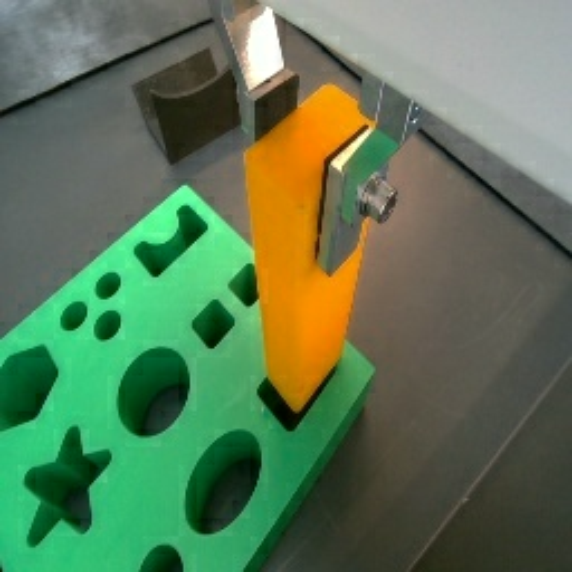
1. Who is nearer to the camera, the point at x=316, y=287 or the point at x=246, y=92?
the point at x=246, y=92
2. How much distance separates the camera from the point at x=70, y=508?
26.1cm
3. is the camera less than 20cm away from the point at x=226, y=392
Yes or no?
no
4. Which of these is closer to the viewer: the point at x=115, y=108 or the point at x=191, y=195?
the point at x=191, y=195
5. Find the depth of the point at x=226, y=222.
39.8cm
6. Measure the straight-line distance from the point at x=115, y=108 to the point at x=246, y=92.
47.5cm
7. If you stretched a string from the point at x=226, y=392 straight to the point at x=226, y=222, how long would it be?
18.6cm
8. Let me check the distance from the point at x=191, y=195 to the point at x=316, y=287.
22.3cm
